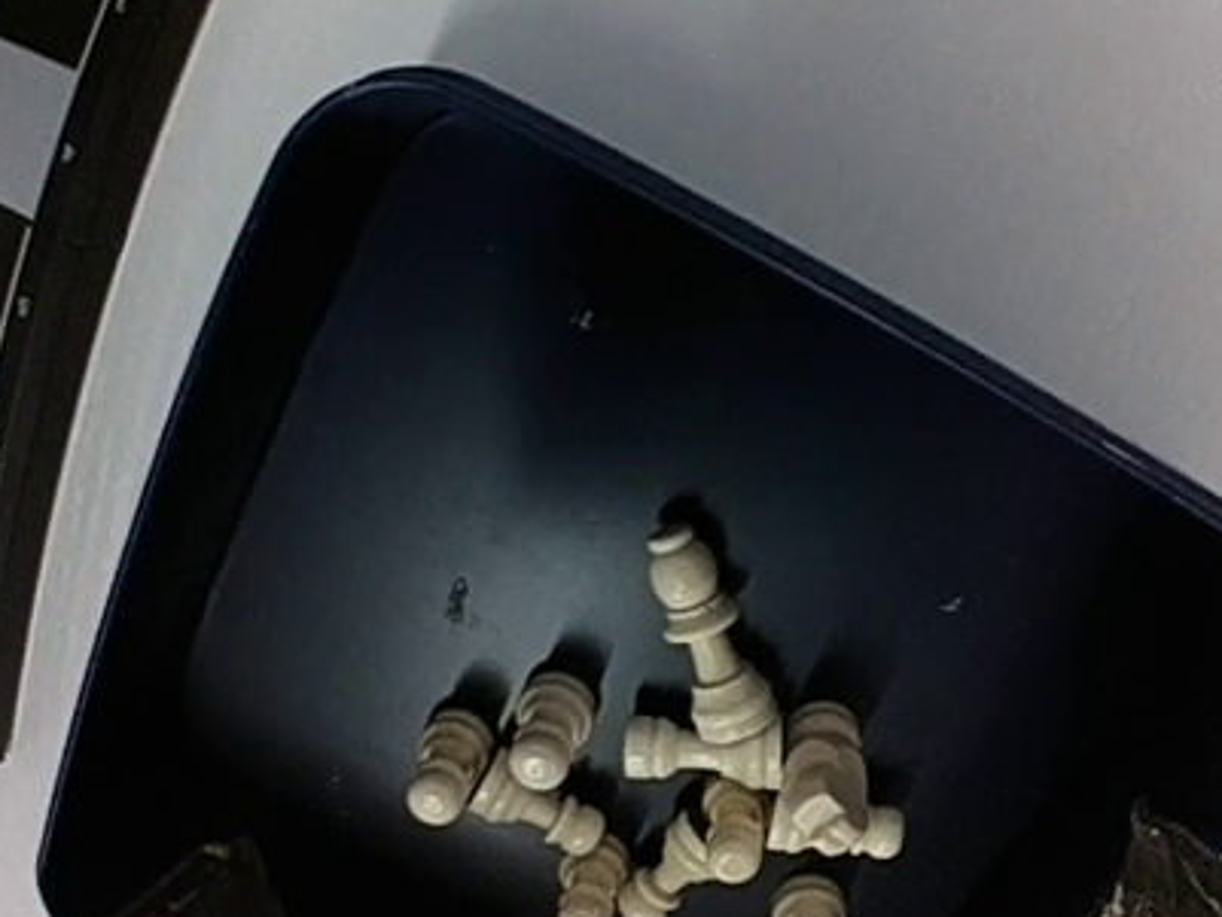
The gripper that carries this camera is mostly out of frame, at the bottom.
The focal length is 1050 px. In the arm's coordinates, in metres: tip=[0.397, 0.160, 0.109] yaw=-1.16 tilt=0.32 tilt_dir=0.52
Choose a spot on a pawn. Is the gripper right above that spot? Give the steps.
Pawn: pixel (809, 909)
Going straight down, the gripper lands at: (706, 584)
Error right in the image ≈ 0.021 m
Error up in the image ≈ -0.078 m
Image right, in the arm's axes = (cos(yaw), sin(yaw)) = (cos(-1.16), sin(-1.16)) = (0.399, -0.917)
Image up, in the arm's axes = (-sin(yaw), cos(yaw)) = (0.917, 0.399)
Move = error right * image right + error up * image up = 0.021 * (0.399, -0.917) + (-0.078) * (0.917, 0.399) = (-0.063, -0.050) m
New position = tip + move = (0.397, 0.160) + (-0.063, -0.050) = (0.334, 0.110) m
Length of the move = sqrt((-0.063)^2 + (-0.050)^2) = 0.080 m
Lined up (within 0.02 m)? 0.080 >= 0.02, so no
